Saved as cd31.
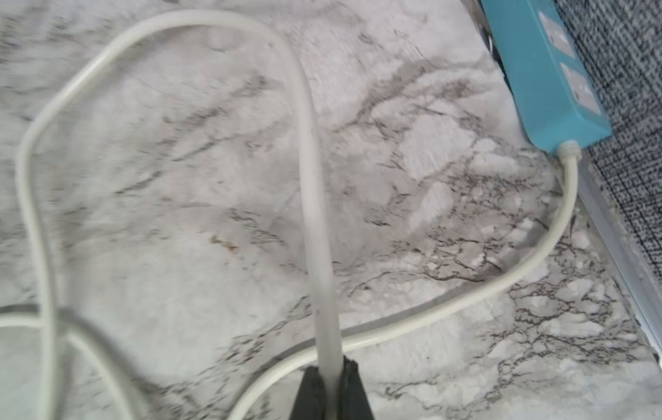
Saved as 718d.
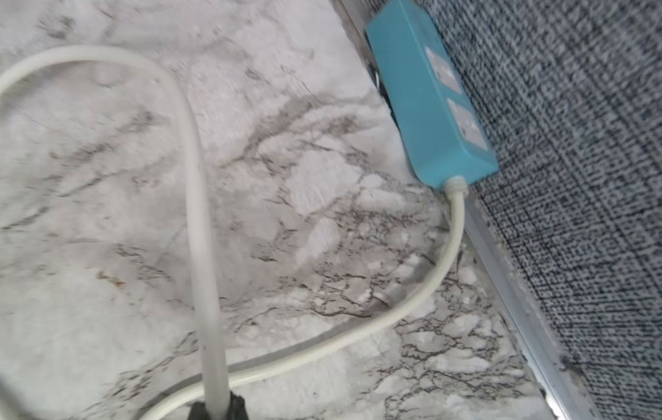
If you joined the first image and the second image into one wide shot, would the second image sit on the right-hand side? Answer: yes
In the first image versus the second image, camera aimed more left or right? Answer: left
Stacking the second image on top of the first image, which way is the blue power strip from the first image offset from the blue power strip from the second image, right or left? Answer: right
